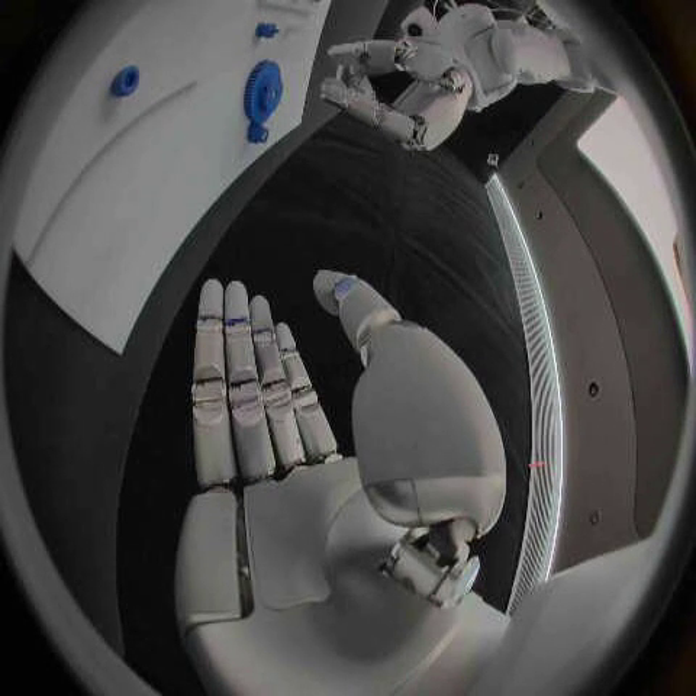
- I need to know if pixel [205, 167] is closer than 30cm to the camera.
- Yes
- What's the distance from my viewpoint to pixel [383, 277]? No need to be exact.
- 87cm
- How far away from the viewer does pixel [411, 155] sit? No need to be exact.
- 130cm
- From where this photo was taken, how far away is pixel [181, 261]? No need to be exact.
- 17cm
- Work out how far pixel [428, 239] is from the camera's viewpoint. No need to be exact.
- 105cm
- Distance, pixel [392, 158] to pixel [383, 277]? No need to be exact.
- 96cm
